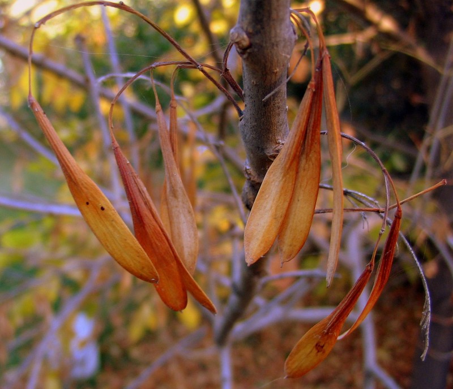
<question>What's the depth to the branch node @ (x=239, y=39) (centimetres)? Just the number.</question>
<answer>10.1</answer>
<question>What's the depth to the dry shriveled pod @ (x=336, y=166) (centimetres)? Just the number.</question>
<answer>9.8</answer>
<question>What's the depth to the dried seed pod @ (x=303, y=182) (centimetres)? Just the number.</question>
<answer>10.6</answer>
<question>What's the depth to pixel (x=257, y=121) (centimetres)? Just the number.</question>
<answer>11.5</answer>
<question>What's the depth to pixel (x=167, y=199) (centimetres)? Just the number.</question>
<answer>12.6</answer>
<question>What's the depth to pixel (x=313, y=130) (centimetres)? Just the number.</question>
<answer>10.3</answer>
